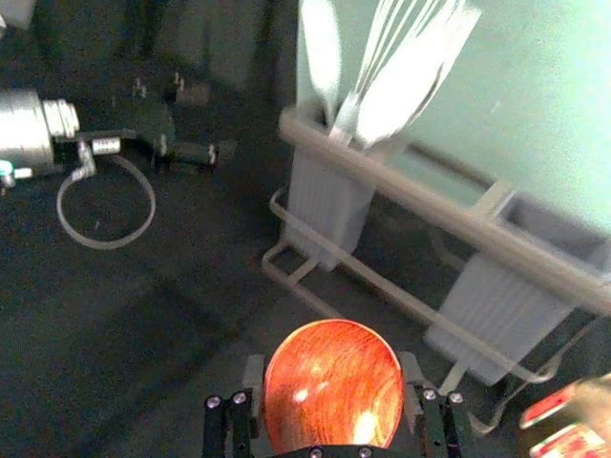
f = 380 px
So how far away from us is the spot at (204, 225) in this picture? It's roughly 40.8 centimeters from the lens.
What is the range offset of the spot at (168, 29) behind the spot at (115, 197)? Around 34.9 centimeters, I think.
Find which of the spot at (381, 319) and the spot at (221, 85) lies farther from the camera. the spot at (221, 85)
the camera and the spot at (128, 25) more than 150 centimeters apart? (yes/no) no
In this picture, how far from the camera is the spot at (37, 205)? About 39.5 centimeters.
How far apart are the spot at (381, 319) and the spot at (128, 25) in real space, point to point? Just about 71.8 centimeters.
